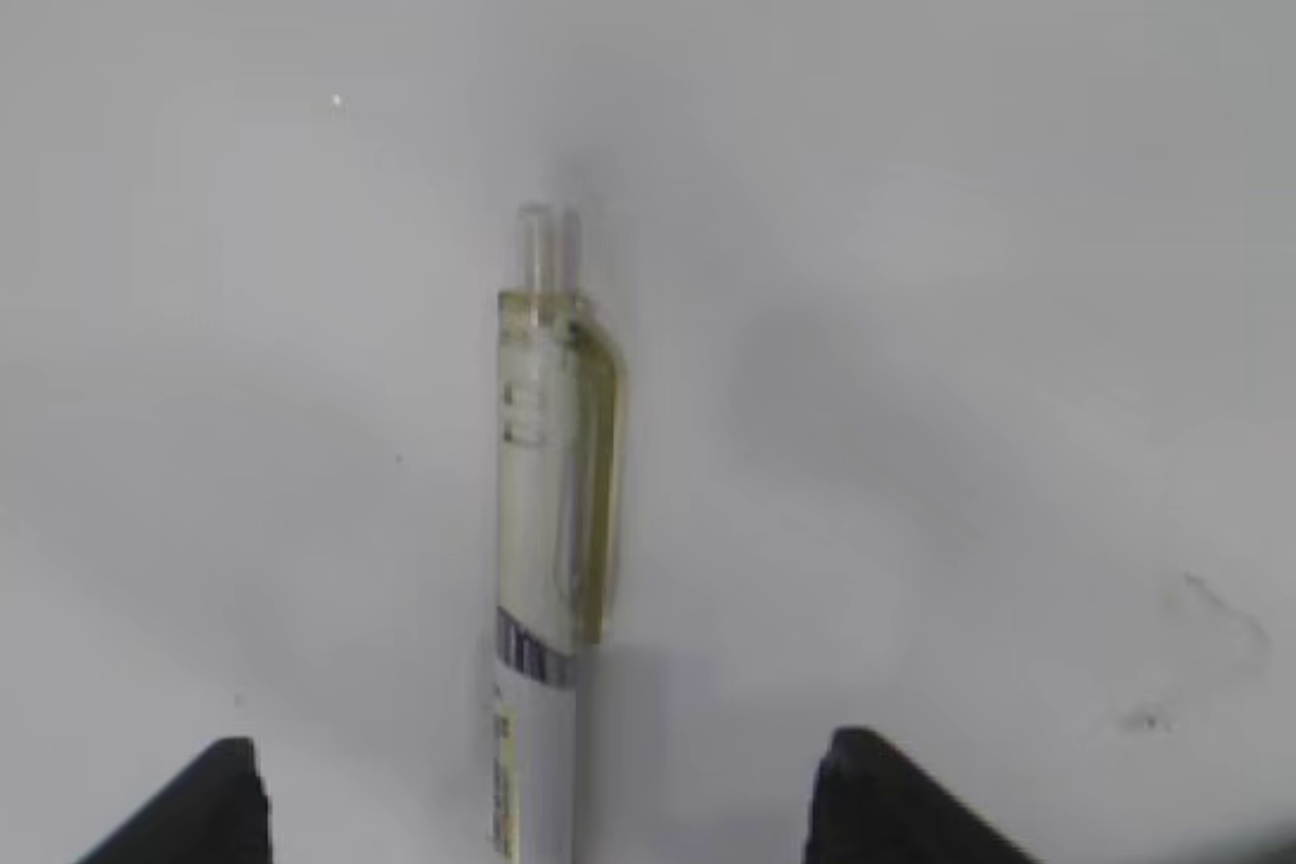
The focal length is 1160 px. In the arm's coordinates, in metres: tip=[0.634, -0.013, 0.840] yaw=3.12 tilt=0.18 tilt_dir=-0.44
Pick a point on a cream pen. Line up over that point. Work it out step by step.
Cream pen: at (546, 708)
Spot straight below the gripper: (573, 608)
Error right in the image ≈ -0.004 m
Error up in the image ≈ -0.014 m
Image right, in the arm's axes = (cos(yaw), sin(yaw)) = (cos(3.12), sin(3.12)) = (-1.000, 0.022)
Image up, in the arm's axes = (-sin(yaw), cos(yaw)) = (-0.022, -1.000)
Move = error right * image right + error up * image up = -0.004 * (-1.000, 0.022) + (-0.014) * (-0.022, -1.000) = (0.004, 0.014) m
Goal = tip + move = (0.634, -0.013) + (0.004, 0.014) = (0.638, 0.001) m
Distance to move = sqrt(0.004^2 + 0.014^2) = 0.015 m
Lined up to begin with (within 0.02 m)? 0.015 < 0.02, so yes
